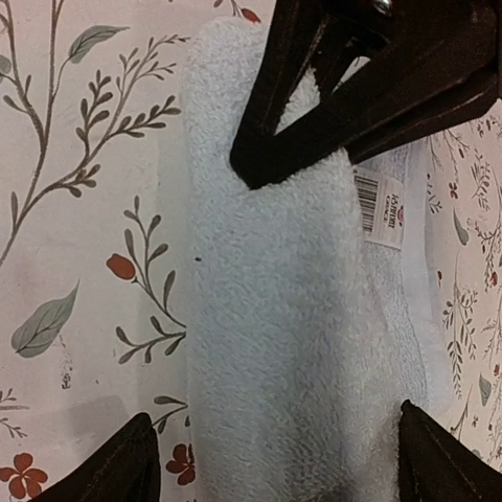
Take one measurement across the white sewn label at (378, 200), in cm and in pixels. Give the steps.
Actual span ≈ 3.1 cm
Edge pixels: (378, 242), (379, 173)
Span in the image = √((379 - 378)² + (242 - 173)²) = 69 px
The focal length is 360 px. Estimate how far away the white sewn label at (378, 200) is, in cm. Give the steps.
Depth = focal length × actual span / span in the image = 360 × 3.1 / 69 = 16.2 cm
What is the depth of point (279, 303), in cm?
9.3
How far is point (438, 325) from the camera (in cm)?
19.9
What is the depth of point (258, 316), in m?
0.095
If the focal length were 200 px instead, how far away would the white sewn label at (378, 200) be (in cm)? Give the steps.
Depth = focal length × actual span / span in the image = 200 × 3.1 / 69 = 9.0 cm
